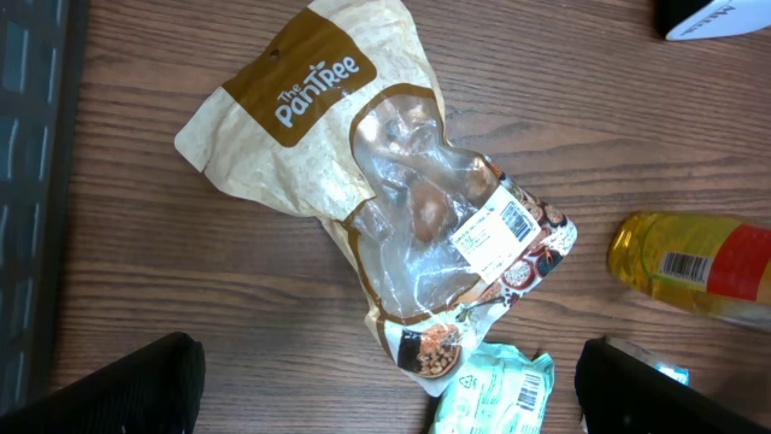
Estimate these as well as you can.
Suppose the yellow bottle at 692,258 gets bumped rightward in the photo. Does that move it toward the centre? no
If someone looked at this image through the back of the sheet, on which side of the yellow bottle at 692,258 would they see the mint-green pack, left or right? right
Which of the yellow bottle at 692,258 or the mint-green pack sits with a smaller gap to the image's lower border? the mint-green pack
